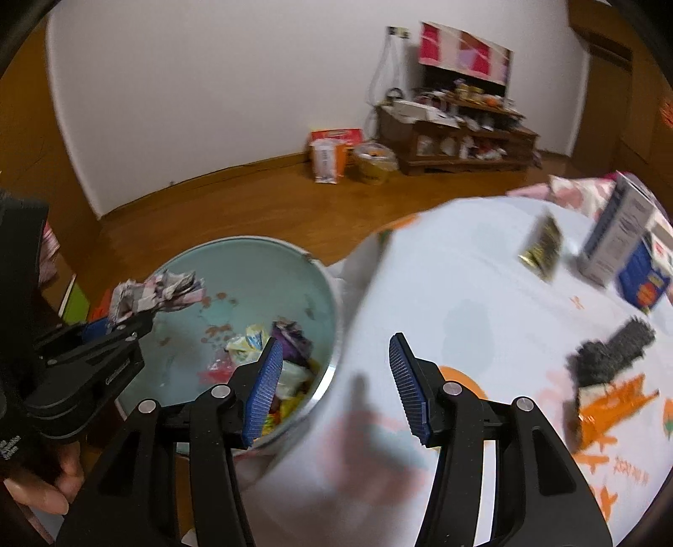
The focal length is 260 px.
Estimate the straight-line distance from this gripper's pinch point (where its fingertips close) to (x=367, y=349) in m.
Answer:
0.041

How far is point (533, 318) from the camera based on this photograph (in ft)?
0.557

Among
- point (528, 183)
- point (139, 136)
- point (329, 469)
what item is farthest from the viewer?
point (528, 183)

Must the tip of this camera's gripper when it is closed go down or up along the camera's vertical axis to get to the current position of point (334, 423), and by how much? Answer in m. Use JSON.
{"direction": "down", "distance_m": 0.047}

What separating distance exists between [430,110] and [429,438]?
1.702 meters

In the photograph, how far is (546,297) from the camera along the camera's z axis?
18.1 centimetres

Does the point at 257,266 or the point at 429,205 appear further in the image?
the point at 429,205

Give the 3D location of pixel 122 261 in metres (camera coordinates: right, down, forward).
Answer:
(-1.268, -0.089, 1.190)

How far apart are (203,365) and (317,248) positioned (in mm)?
904

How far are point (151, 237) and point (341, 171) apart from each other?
4.200 feet

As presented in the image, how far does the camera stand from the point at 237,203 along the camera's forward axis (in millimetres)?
1484

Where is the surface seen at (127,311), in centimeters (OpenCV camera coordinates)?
(-16.3, 2.8, 15.9)

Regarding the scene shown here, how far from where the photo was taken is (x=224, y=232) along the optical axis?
1.300 m

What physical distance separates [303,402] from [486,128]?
215.7 cm

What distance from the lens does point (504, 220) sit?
0.817ft

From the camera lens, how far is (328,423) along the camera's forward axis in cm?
13.1

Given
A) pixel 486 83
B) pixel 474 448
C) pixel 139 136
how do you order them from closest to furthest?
pixel 474 448
pixel 139 136
pixel 486 83

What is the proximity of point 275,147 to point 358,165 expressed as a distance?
2.169 feet

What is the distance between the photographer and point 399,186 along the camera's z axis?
1524 mm

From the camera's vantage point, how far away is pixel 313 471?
11.3 cm

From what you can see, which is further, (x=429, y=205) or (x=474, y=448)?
(x=429, y=205)

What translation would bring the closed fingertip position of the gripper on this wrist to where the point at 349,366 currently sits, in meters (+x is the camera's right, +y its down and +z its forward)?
(0.009, 0.020, 0.027)

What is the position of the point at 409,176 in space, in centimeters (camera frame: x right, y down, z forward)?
(51.6, -66.8, 161.0)

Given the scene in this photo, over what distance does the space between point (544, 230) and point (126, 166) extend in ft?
7.412

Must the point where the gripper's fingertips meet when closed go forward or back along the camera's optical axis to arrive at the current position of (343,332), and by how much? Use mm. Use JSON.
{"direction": "forward", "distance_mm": 54}

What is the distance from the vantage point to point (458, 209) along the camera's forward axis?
0.873ft
